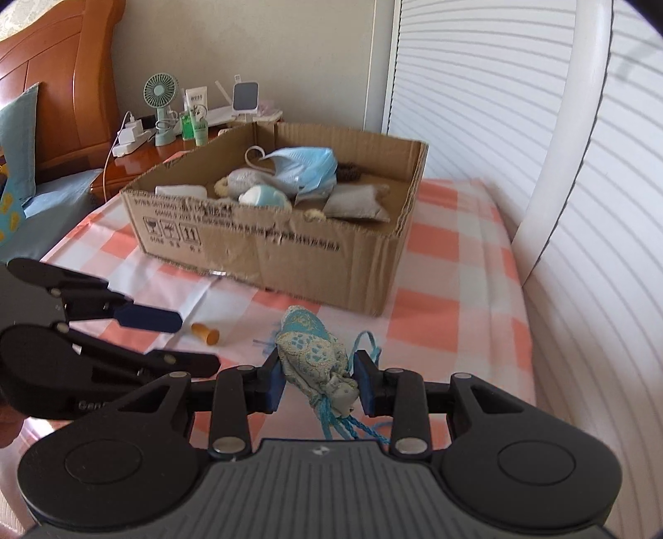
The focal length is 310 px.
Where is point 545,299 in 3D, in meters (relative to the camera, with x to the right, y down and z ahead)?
(0.254, 0.017, 0.283)

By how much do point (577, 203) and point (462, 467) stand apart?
310 mm

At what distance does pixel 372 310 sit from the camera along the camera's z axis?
0.748 ft

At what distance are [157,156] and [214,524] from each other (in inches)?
32.70

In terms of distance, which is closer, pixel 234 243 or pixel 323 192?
pixel 234 243

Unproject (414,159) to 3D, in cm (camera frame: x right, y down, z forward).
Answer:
(12.3, -16.5, 37.1)

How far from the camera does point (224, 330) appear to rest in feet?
0.75

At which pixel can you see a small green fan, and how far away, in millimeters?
(160, 98), 647 millimeters

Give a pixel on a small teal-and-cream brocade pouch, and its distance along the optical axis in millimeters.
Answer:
(311, 353), 124 millimeters

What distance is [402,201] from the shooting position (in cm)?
34.9

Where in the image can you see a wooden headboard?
[62, 62]

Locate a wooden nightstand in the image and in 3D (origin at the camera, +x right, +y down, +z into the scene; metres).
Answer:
(137, 160), at (-0.481, -0.324, 0.656)

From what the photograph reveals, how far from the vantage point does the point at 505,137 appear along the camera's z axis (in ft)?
1.19

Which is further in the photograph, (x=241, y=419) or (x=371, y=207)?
(x=371, y=207)

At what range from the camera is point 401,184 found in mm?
387

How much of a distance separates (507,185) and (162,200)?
445 mm

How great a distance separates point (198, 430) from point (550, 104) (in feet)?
1.60

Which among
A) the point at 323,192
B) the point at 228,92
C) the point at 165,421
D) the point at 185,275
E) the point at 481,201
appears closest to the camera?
the point at 165,421

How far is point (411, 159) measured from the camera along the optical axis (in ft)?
1.22

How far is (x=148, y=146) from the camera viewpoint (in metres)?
0.72

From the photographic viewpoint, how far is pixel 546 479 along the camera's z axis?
3.8 cm
